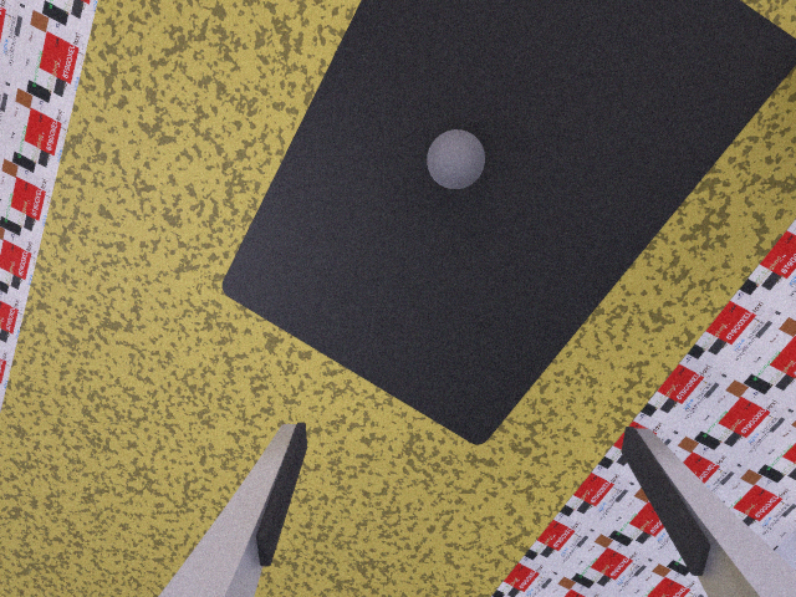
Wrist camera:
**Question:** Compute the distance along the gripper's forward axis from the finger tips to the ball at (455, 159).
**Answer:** 26.3 centimetres

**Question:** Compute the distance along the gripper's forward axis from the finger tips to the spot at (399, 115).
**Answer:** 30.7 centimetres

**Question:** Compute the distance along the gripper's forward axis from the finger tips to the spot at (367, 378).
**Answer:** 30.5 centimetres

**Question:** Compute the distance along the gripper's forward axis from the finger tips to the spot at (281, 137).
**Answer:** 31.7 centimetres

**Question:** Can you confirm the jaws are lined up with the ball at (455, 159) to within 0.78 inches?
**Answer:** no

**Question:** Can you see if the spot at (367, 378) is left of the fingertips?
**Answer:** yes

